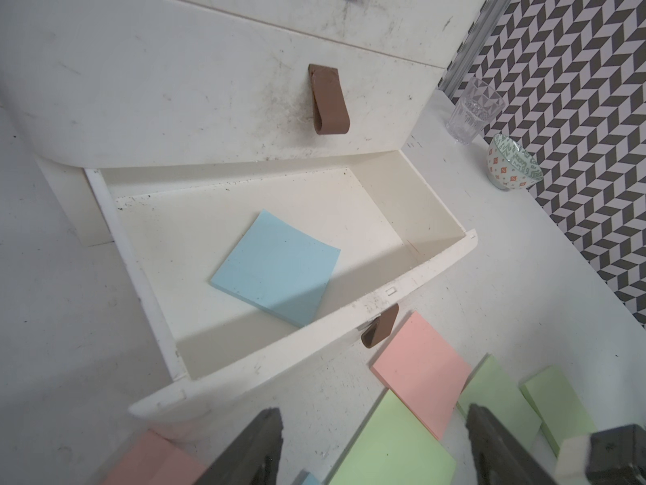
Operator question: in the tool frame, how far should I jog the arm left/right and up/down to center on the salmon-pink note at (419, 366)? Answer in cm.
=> 5.0 centimeters to the right, 10.4 centimeters down.
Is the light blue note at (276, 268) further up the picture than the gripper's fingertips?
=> Yes.
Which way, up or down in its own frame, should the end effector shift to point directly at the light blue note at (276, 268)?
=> Down.
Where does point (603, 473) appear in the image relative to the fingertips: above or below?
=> Below.
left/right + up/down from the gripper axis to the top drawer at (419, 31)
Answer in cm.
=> 3.8 centimeters to the right, 13.5 centimeters up.
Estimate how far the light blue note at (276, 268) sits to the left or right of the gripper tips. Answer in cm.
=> 7.4 centimeters to the left.
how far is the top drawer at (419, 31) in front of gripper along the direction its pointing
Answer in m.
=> About 0.166 meters.
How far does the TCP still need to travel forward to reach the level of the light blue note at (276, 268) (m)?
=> About 0.140 meters.
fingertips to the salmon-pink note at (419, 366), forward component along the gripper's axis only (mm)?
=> About 117 millimeters.
